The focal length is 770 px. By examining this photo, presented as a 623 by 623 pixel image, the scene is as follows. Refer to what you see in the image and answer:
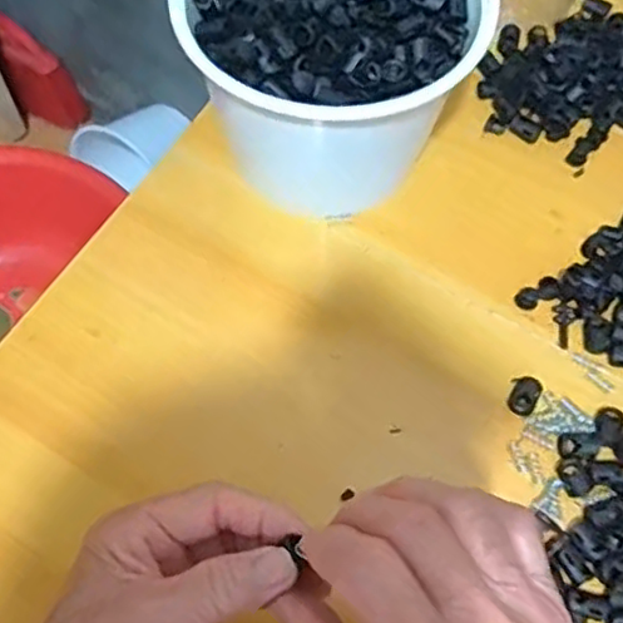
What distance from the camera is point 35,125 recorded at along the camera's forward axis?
1.146 meters

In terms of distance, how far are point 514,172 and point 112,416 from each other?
0.974 ft

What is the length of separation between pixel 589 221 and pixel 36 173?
566 millimetres

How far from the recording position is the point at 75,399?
411 mm

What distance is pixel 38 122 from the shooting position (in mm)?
1147

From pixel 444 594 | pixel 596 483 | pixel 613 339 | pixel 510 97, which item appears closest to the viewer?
pixel 444 594

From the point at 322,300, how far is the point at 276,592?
0.205m

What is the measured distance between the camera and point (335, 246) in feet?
1.528

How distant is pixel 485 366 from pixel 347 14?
203 millimetres

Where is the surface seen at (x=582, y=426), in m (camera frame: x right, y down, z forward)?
(0.147, 0.063, 0.419)

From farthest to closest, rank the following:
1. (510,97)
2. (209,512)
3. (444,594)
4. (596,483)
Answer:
(510,97) > (596,483) > (209,512) > (444,594)

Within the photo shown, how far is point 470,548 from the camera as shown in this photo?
25.2 cm

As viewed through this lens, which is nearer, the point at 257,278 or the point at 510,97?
the point at 257,278

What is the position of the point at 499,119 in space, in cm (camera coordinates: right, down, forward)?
(12.2, -12.4, 52.1)

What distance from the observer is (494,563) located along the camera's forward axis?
25.1 cm

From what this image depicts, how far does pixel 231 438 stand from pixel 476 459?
13.3 cm

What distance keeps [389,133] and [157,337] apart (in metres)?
0.175

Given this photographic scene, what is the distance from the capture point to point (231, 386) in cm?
42.6

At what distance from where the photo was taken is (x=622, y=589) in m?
0.374

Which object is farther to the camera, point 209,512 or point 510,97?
point 510,97

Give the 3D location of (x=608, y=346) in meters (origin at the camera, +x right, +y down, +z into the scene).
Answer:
(0.169, 0.021, 0.444)

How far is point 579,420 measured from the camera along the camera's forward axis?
421 millimetres

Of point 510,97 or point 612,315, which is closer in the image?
point 612,315
